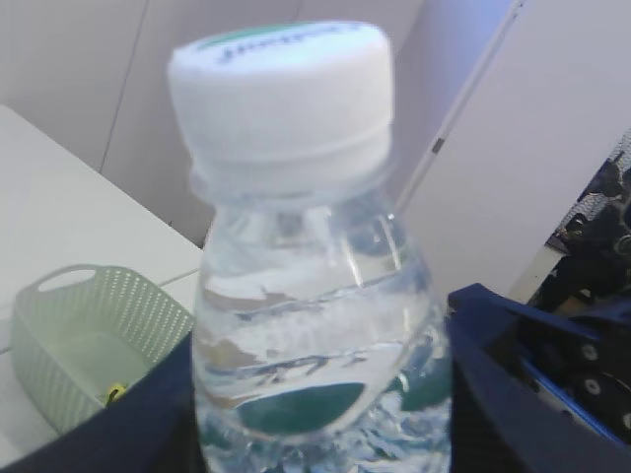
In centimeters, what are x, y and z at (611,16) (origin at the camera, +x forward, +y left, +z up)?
(125.0, -75.6, 52.2)

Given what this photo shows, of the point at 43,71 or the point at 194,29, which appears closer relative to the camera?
the point at 43,71

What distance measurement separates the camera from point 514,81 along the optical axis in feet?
4.466

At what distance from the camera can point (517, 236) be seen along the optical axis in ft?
4.808

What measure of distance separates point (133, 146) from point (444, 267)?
1.025 m

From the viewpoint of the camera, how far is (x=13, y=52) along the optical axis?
98.7cm

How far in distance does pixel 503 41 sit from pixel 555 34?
129mm

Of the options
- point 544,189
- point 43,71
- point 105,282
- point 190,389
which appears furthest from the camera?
point 544,189

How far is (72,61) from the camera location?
110.7cm

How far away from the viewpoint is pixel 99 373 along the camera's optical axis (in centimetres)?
55.6

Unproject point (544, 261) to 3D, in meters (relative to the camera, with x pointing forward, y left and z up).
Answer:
(2.525, -1.180, -0.215)

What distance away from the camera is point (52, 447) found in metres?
0.067

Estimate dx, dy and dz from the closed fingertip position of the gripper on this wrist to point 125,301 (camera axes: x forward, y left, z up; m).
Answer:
(0.475, 0.235, -0.067)

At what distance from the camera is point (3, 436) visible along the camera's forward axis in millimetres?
452

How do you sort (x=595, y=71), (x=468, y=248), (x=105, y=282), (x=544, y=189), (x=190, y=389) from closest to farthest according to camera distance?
(x=190, y=389), (x=105, y=282), (x=595, y=71), (x=544, y=189), (x=468, y=248)

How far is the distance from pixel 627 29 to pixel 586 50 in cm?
10.4

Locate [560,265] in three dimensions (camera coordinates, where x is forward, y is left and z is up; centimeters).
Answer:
(251.1, -125.4, -23.3)

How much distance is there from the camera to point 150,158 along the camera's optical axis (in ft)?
4.886

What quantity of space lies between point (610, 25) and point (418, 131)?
559 mm

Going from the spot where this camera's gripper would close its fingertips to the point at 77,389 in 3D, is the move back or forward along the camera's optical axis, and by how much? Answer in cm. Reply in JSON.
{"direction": "forward", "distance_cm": 30.6}

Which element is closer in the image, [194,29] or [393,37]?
[194,29]

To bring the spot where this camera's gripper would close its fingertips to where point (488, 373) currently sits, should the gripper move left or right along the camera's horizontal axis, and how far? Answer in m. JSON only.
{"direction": "right", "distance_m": 0.029}

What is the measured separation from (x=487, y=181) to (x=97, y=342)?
1189 mm

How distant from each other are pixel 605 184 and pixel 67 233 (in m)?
2.101

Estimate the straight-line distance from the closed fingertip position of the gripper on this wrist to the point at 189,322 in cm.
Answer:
47.9

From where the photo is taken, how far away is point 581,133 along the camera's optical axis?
1337mm

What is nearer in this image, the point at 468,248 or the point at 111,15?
the point at 111,15
